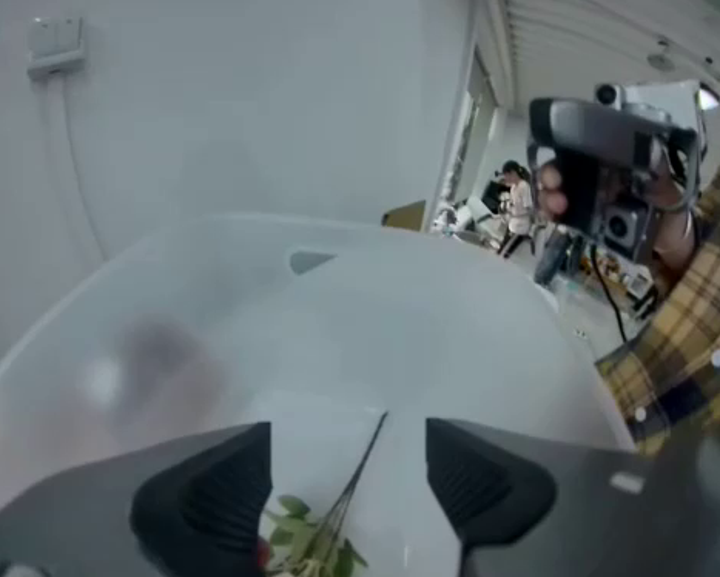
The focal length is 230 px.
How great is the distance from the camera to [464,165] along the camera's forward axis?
11.503ft

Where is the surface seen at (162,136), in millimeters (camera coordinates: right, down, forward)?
(-350, -290, 302)

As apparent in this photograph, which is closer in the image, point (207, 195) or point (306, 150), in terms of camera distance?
point (207, 195)

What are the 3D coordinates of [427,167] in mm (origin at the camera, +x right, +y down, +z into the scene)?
(433, -767, 1385)

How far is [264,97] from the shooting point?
434 mm

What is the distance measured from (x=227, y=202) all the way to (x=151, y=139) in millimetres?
214

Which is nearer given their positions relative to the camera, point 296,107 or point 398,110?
point 296,107

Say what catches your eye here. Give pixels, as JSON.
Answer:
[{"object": "flowers", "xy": [310, 574]}]

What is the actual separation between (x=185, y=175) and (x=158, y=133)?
99mm

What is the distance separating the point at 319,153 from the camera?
65.4 centimetres

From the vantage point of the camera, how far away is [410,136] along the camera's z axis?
3.510 ft

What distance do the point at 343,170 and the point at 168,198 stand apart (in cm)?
56.4

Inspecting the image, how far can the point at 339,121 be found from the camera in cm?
65.8

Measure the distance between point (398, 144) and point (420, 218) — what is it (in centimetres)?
61.7

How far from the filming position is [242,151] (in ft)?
1.503

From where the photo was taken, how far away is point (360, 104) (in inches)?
27.21

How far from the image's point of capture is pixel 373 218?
1.059 m

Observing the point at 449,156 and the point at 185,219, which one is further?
the point at 449,156
